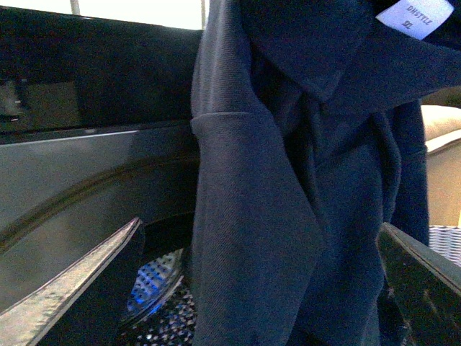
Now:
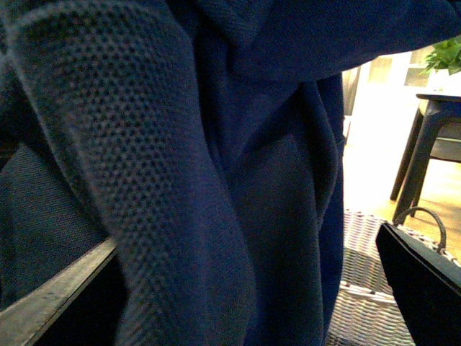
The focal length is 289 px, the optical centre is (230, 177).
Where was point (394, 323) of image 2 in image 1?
out of view
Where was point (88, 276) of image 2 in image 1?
on the gripper
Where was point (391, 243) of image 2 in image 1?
on the gripper
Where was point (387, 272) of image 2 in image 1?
on the gripper
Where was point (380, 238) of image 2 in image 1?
on the gripper
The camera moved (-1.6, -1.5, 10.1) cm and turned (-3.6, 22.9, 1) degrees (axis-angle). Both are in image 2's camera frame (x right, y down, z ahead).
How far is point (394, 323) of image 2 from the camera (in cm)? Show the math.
Match in image 1: out of view, so can't triangulate
Depth: about 42.1 cm
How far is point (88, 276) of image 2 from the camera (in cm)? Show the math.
Match in image 1: it moves with the camera, so can't triangulate
Depth: about 6.8 cm
